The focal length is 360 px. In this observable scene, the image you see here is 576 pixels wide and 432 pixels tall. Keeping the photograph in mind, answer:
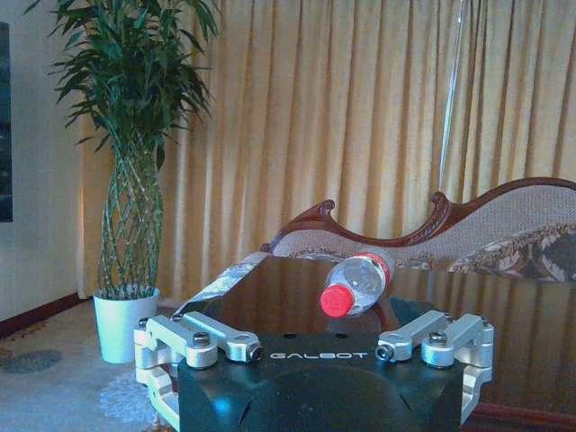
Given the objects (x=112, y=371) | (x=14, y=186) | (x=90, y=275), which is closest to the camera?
(x=112, y=371)

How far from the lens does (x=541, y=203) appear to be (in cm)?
169.6

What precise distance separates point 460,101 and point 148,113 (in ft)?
6.102

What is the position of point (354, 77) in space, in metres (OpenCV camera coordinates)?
(0.421, -0.935, 2.304)

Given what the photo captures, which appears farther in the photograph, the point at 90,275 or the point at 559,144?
the point at 90,275

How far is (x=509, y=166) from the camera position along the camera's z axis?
7.434 ft

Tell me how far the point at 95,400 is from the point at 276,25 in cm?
235.0

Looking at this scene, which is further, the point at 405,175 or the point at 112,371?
the point at 405,175

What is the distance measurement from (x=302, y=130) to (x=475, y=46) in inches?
47.29

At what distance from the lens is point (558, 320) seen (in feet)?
1.458

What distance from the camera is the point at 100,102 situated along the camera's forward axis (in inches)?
66.66

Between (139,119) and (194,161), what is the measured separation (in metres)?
0.736

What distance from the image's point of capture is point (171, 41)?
1830 millimetres

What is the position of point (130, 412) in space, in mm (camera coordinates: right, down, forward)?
(-659, 792, 1451)

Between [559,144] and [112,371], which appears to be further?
[559,144]

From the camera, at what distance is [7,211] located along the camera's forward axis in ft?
5.676

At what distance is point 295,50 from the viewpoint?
2333 millimetres

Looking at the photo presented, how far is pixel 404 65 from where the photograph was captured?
7.411ft

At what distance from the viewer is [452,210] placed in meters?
1.806

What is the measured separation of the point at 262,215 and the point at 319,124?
2.388 feet

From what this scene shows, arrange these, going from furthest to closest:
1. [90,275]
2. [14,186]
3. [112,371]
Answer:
[90,275] → [14,186] → [112,371]

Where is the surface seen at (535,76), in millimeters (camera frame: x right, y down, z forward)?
(1549, -907, 2209)

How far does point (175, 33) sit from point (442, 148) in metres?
1.727
